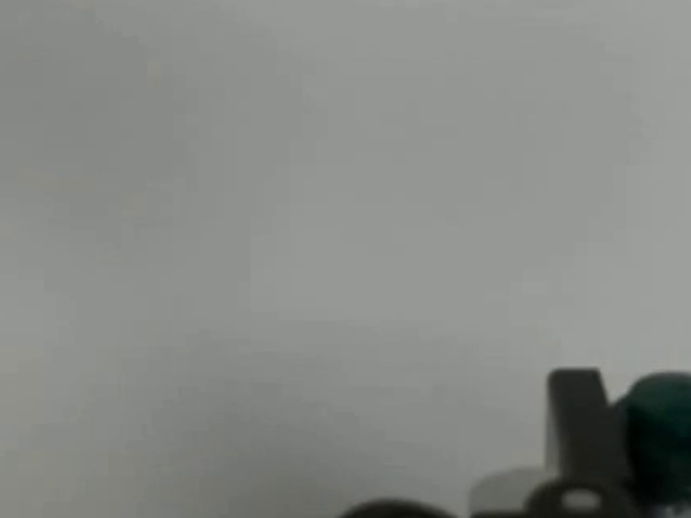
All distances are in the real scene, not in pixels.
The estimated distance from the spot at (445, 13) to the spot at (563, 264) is 4.7 centimetres.
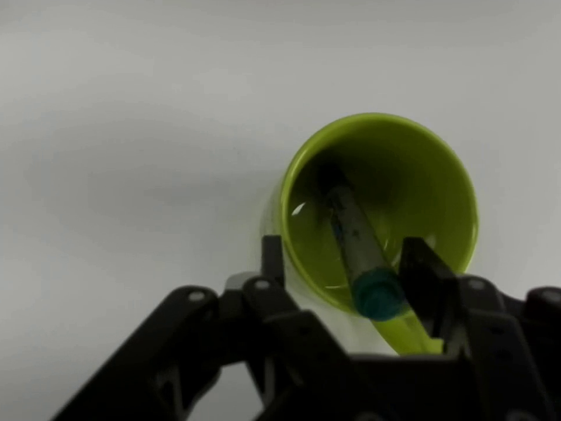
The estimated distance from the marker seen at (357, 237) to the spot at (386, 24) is 17.7 centimetres.
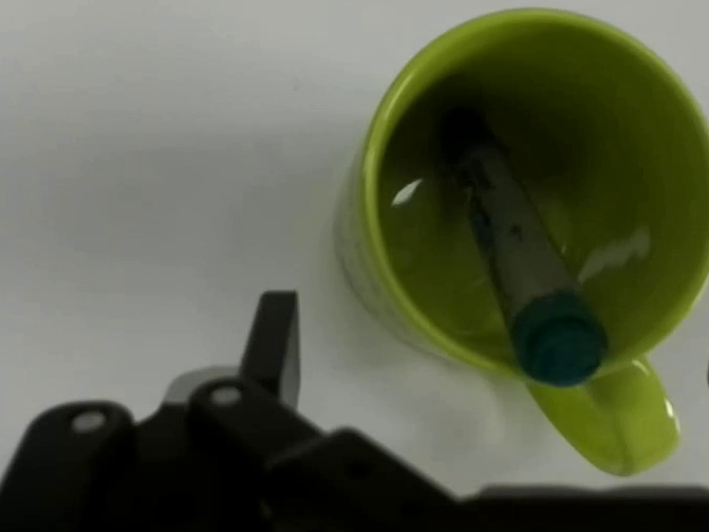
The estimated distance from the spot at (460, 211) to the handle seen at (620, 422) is 9.7 centimetres.
